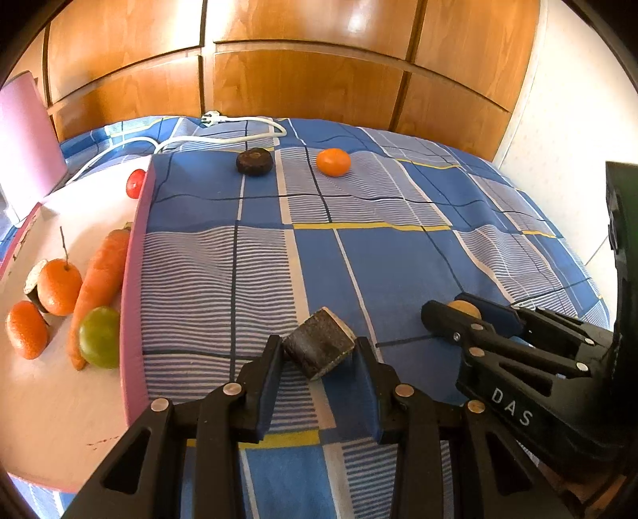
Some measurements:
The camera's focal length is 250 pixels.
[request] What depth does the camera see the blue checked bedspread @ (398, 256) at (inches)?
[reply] The blue checked bedspread @ (398, 256) has a depth from the camera of 7.4 inches.
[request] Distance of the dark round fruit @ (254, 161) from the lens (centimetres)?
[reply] Measured from the camera, the dark round fruit @ (254, 161) is 23.0 centimetres away.
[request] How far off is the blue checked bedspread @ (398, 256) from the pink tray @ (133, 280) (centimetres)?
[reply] Measured in 3D, the distance from the pink tray @ (133, 280) to the blue checked bedspread @ (398, 256) is 18.9 centimetres.
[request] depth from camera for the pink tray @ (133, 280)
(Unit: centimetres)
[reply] In this image, the depth of the pink tray @ (133, 280) is roughly 11.7 centimetres.
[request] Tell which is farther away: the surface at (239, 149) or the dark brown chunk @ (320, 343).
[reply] Of the two, the surface at (239, 149) and the dark brown chunk @ (320, 343), the farther is the surface at (239, 149).
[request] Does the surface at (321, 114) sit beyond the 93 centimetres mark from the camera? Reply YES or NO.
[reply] NO
